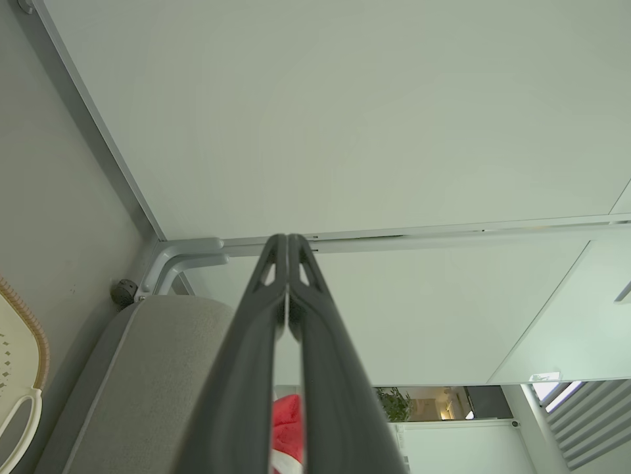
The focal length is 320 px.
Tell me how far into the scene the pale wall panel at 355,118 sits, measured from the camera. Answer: Its depth is about 631 millimeters.
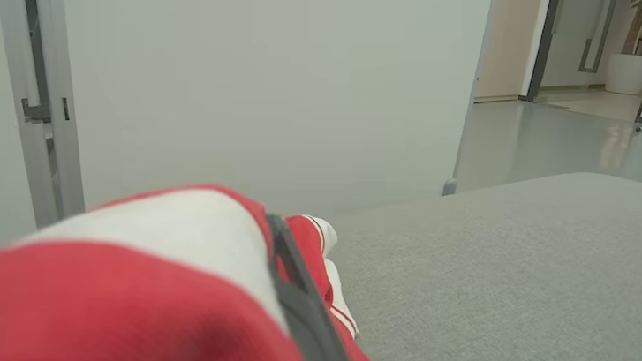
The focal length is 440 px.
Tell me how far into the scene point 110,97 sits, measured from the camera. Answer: Its depth is about 638 millimeters.
